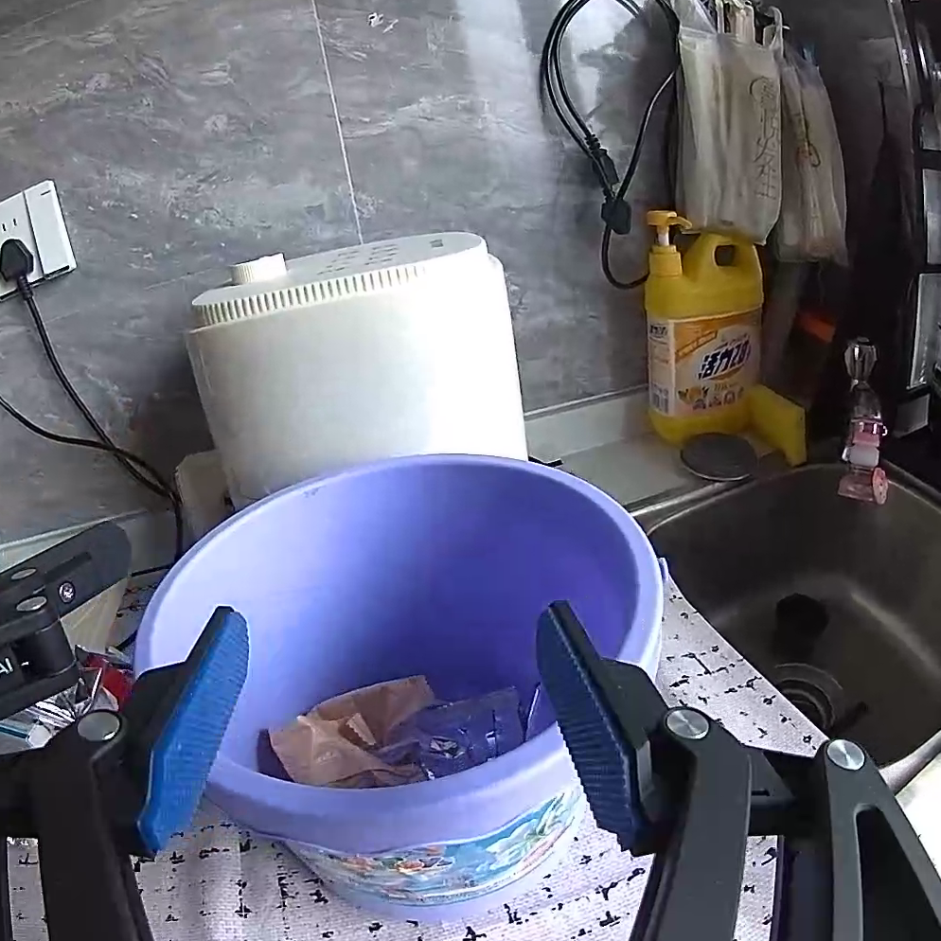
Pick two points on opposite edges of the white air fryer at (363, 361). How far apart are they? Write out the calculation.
Real span ≈ 18.6 cm
Edge pixels: (200, 390), (512, 336)
Span in pixels = sqrt((512 - 200)^2 + (390 - 336)^2) = 317 px
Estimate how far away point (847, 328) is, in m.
0.493
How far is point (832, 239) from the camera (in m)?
0.464
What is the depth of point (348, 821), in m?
0.124
